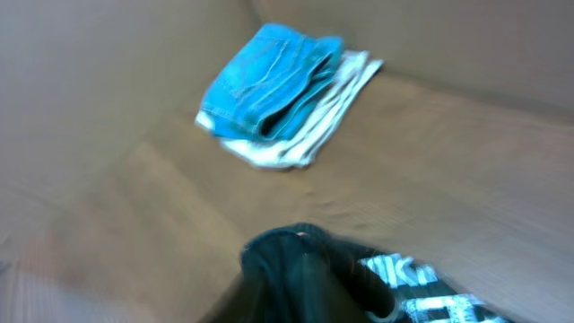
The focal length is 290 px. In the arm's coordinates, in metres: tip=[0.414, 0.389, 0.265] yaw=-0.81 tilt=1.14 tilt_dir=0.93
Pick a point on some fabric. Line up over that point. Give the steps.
Fabric: at (319, 278)
Where the gripper would land: below the picture
Offset right in the picture ≈ 0.016 m
Offset up in the picture ≈ -0.010 m, after correcting for the viewing angle (in raw pixels, the point is above the landing spot)
Picture right, in the arm's axes = (cos(yaw), sin(yaw)) = (cos(-0.81), sin(-0.81)) = (0.689, -0.724)
Picture up, in the arm's axes = (-sin(yaw), cos(yaw)) = (0.724, 0.689)
Move = offset right × picture right + offset up × picture up = 0.016 × (0.689, -0.724) + (-0.010) × (0.724, 0.689) = (0.004, -0.018) m
Goal = tip + move = (0.414, 0.389) + (0.004, -0.018) = (0.418, 0.371) m
Length of the move = √(0.004² + (-0.018)²) = 0.018 m
Lined up before the move (within 0.02 m)? 0.018 < 0.02, so yes
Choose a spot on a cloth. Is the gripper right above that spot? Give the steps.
Cloth: at (265, 90)
Where the gripper would land: below the picture
Offset right in the picture ≈ -0.102 m
Offset up in the picture ≈ 0.362 m
Picture right, in the arm's axes = (cos(yaw), sin(yaw)) = (cos(-0.81), sin(-0.81)) = (0.689, -0.724)
Picture up, in the arm's axes = (-sin(yaw), cos(yaw)) = (0.724, 0.689)
Move = offset right × picture right + offset up × picture up = -0.102 × (0.689, -0.724) + 0.362 × (0.724, 0.689) = (0.192, 0.323) m
Goal = tip + move = (0.414, 0.389) + (0.192, 0.323) = (0.606, 0.712) m
Length of the move = √(0.192² + 0.323²) = 0.376 m
Lined up (within 0.02 m)? 0.376 ≥ 0.02, so no
